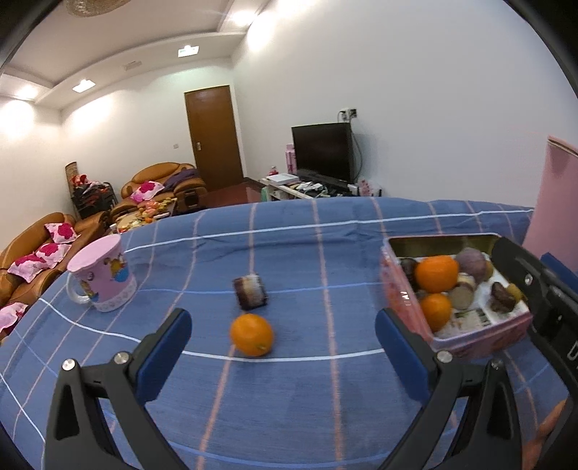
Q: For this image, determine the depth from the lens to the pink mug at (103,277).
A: Roughly 22.2 centimeters.
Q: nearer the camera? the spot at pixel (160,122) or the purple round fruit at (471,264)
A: The purple round fruit at (471,264).
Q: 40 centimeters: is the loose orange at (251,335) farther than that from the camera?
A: no
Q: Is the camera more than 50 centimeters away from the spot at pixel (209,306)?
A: no
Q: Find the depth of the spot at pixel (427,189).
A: 105.2 centimeters.
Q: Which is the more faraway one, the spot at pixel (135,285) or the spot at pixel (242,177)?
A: The spot at pixel (242,177) is farther.
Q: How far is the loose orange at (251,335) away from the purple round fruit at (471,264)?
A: Estimated: 24.0 centimeters.
